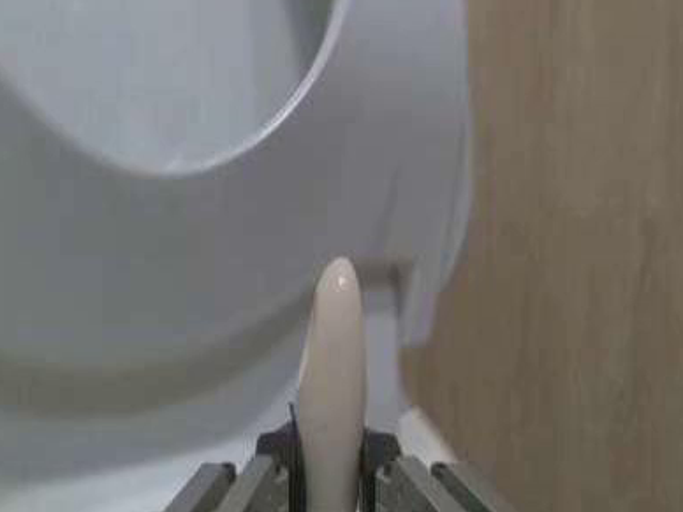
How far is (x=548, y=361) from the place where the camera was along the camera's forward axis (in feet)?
2.121

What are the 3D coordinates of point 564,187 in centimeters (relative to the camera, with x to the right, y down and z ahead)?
(23.4, -5.4, 62.9)

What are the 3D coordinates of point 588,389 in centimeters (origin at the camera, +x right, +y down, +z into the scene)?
(25.4, 10.5, 61.3)

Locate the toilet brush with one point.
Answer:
(333,370)

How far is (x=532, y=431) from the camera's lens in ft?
2.175

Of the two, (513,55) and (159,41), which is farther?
(513,55)

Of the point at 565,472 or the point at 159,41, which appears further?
the point at 565,472

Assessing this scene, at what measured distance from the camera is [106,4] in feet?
0.916

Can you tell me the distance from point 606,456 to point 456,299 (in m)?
0.219

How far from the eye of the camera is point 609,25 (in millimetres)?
589

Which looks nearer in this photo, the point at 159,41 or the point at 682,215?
the point at 159,41

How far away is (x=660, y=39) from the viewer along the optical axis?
1.816ft

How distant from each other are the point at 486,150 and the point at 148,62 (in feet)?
1.621

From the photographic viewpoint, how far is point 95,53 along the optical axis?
273mm

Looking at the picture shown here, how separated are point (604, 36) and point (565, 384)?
0.891 feet

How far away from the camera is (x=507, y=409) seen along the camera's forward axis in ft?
2.251

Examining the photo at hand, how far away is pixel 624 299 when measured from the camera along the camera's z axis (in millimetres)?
583

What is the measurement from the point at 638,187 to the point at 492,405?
25.0 cm
